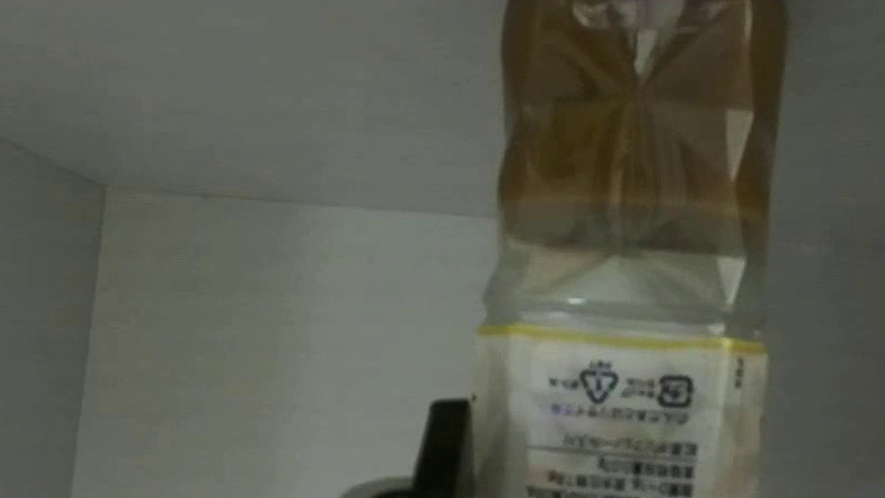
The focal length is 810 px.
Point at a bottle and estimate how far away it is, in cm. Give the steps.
Pixel: (629, 287)
Endpoints: (496, 264), (758, 290)
Size in the image = √((758 − 496)² + (290 − 264)²) = 263 px
Real size ≈ 5.1 cm
Distance from the camera = focal length × real size / size in the image = 810 × 5.1 / 263 = 15.7 cm
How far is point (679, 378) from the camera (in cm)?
14.5
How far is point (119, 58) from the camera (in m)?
0.251
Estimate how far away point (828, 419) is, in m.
0.432
